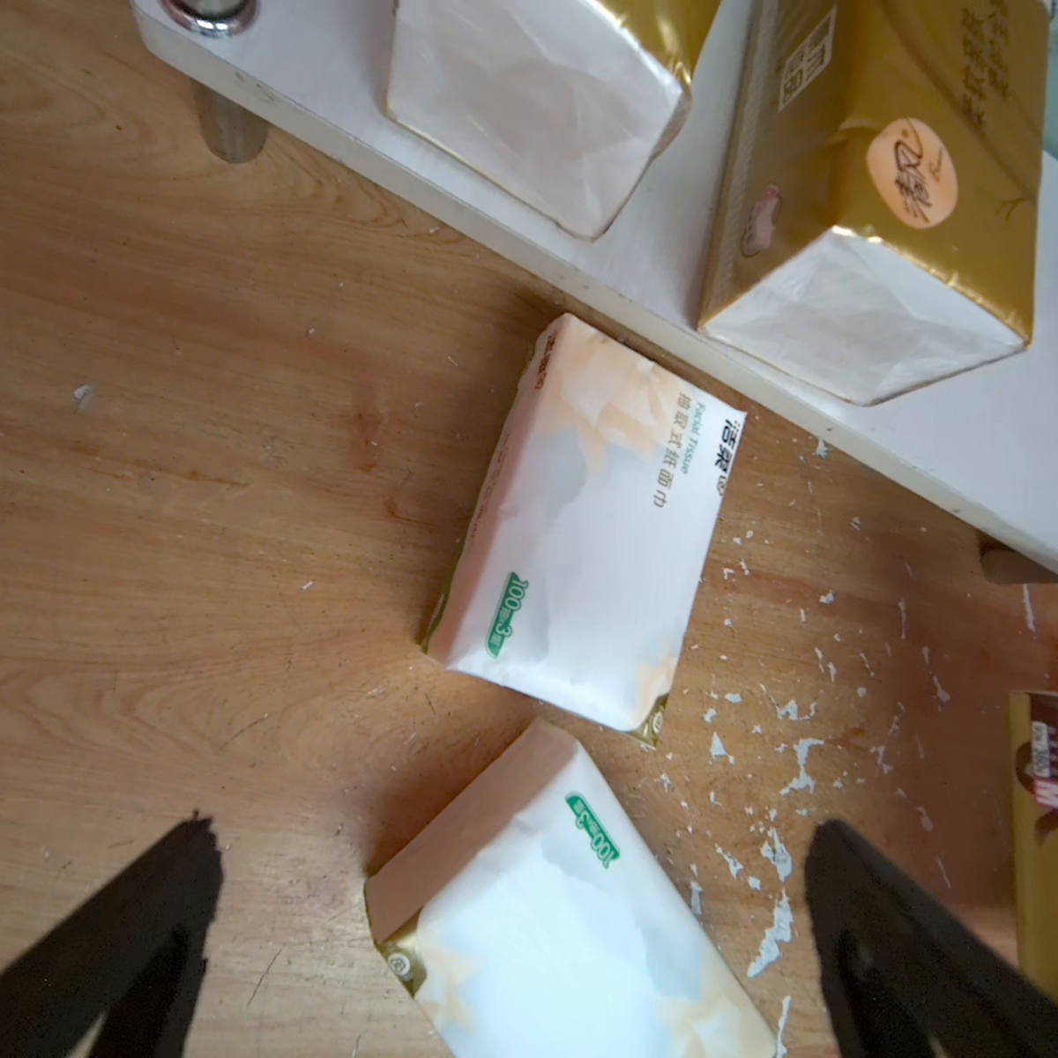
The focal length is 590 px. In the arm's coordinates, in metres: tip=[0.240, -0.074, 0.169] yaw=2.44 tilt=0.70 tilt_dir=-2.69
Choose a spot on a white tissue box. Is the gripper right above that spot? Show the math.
White tissue box: pixel (567, 600)
Where the gripper would land: (382, 707)
Offset right in the picture: about 0.057 m
Offset up in the picture: about 0.039 m
Picture right, in the arm's axes = (cos(yaw), sin(yaw)) = (cos(2.44), sin(2.44)) = (-0.764, 0.645)
Picture up, in the arm's axes = (-sin(yaw), cos(yaw)) = (-0.645, -0.764)
Move = offset right * picture right + offset up * picture up = 0.057 * (-0.764, 0.645) + 0.039 * (-0.645, -0.764) = (-0.069, 0.007) m
Target = tip + move = (0.240, -0.074) + (-0.069, 0.007) = (0.171, -0.067) m
Length of the move = sqrt((-0.069)^2 + 0.007^2) = 0.069 m
Lined up (within 0.02 m)? 0.069 >= 0.02, so no
